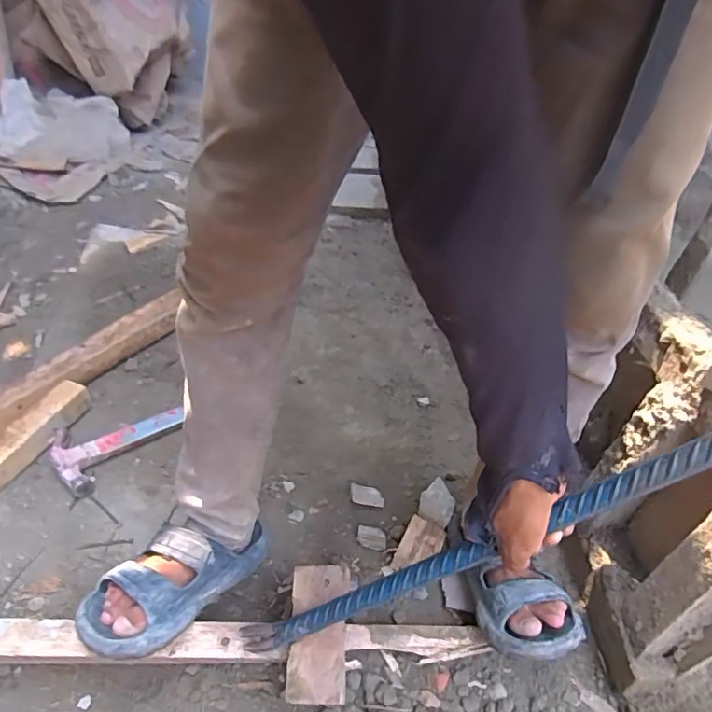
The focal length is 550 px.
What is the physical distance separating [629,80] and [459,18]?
226 millimetres

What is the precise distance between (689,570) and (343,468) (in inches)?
19.49

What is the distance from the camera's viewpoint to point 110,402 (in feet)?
3.048

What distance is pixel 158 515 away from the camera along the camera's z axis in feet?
2.523

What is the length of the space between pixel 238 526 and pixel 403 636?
24.1 cm

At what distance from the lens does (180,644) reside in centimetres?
56.7

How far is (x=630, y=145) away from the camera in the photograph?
41.8 cm

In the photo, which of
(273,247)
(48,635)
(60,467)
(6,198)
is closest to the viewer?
(273,247)

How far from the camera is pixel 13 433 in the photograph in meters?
0.803

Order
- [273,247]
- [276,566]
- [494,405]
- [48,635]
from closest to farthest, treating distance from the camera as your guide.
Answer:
[494,405], [273,247], [48,635], [276,566]

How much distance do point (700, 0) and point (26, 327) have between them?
112.4cm

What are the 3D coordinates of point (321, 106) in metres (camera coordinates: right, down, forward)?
(-0.026, -0.177, 0.438)

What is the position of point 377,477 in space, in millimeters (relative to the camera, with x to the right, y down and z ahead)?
(34, 202, 854)

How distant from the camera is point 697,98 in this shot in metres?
0.414

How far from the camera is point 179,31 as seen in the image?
183.4cm

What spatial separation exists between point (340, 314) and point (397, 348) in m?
0.155

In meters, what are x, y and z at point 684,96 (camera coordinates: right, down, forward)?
(0.224, -0.170, 0.409)

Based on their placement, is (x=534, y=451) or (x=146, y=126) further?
(x=146, y=126)

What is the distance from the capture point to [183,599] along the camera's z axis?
0.575m

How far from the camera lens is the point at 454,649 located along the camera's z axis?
621mm

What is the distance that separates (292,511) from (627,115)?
62.3 cm

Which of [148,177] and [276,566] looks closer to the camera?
[276,566]

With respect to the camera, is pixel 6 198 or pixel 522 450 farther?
pixel 6 198
